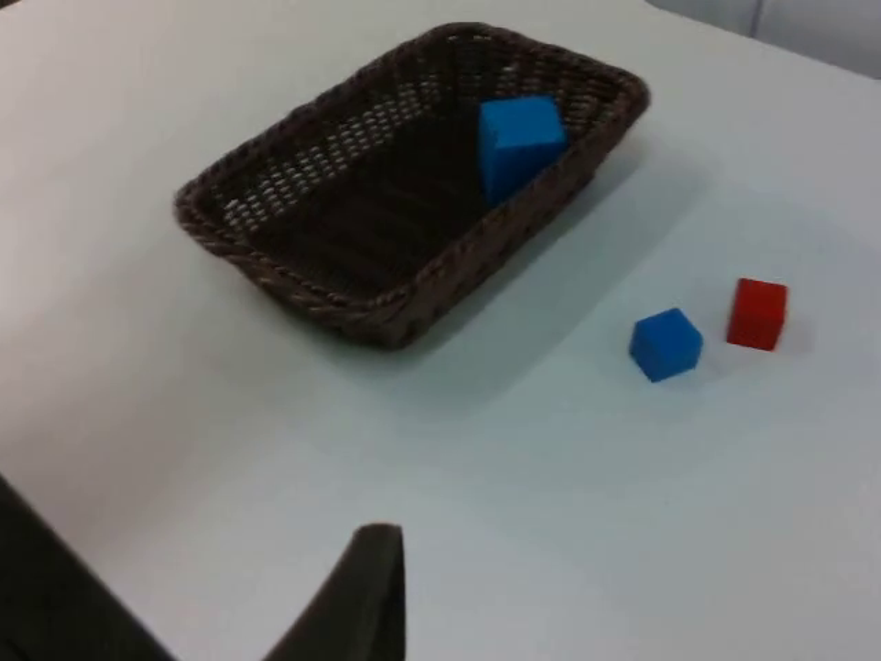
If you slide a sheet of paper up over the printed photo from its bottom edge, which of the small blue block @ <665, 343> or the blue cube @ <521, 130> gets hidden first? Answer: The small blue block.
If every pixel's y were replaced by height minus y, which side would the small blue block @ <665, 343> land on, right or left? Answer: Right.
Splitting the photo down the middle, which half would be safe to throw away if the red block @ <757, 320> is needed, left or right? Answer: Left.
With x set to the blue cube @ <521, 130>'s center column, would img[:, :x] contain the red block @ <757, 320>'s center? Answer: No.
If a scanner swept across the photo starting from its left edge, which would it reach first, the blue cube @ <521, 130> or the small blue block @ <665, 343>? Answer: The blue cube.
